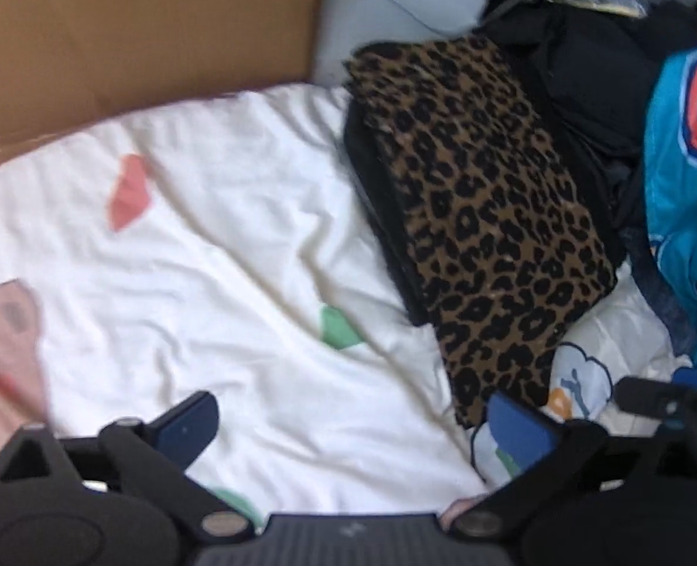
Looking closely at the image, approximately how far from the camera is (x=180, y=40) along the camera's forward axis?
341 millimetres

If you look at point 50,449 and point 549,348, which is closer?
point 50,449

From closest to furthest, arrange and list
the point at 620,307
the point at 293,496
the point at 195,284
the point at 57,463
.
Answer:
the point at 57,463, the point at 293,496, the point at 195,284, the point at 620,307

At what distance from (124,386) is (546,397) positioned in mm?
356

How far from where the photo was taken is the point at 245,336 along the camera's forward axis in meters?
0.335

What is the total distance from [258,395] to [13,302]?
0.815ft

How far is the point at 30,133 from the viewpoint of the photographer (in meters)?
0.385

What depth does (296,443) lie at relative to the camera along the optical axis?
0.310 metres

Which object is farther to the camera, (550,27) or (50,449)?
(550,27)

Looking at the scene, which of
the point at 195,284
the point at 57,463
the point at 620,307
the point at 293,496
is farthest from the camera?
the point at 620,307

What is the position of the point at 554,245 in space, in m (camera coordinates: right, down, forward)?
(0.185, -0.035, 0.359)

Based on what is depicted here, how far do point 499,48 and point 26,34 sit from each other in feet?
1.625

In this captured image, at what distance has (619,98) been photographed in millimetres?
401

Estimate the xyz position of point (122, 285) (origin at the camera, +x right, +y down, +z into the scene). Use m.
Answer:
(-0.193, 0.002, 0.335)

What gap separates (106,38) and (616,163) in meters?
0.551

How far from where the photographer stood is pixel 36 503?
5.3 centimetres

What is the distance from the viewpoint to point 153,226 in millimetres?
359

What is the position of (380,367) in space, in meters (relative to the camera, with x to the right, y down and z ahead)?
(0.025, 0.066, 0.331)

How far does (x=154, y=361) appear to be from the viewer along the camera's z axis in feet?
1.040

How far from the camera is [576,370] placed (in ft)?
1.228

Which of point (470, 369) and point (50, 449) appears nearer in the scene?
point (50, 449)

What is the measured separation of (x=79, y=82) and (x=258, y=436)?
1.275 ft

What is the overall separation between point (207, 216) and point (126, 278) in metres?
0.090
